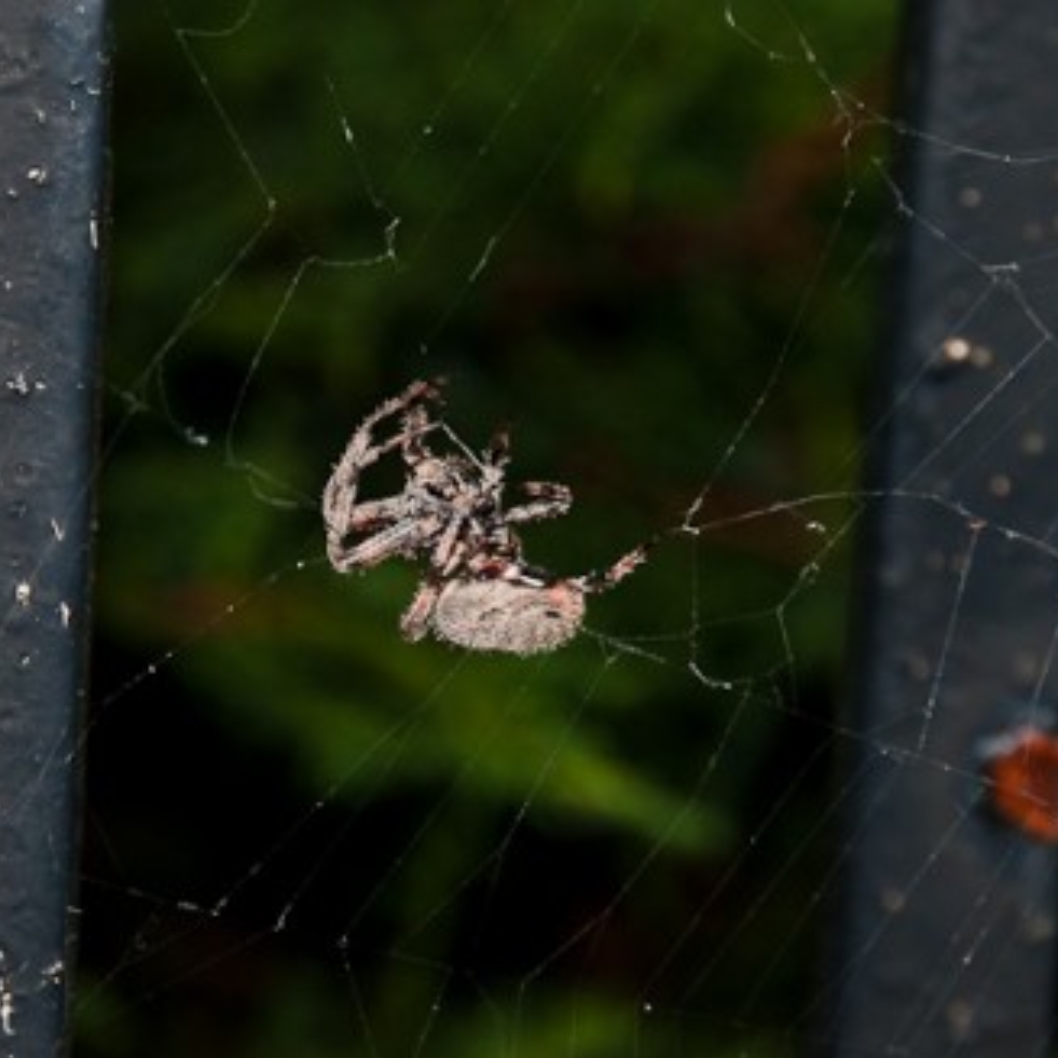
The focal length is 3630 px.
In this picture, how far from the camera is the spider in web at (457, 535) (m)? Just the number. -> 0.319
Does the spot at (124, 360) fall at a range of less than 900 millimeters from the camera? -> Yes
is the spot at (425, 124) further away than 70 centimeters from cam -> No
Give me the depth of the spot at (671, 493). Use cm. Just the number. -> 37.4
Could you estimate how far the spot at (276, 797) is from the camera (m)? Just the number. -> 0.390
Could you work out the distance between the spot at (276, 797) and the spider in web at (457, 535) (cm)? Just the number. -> 7.8
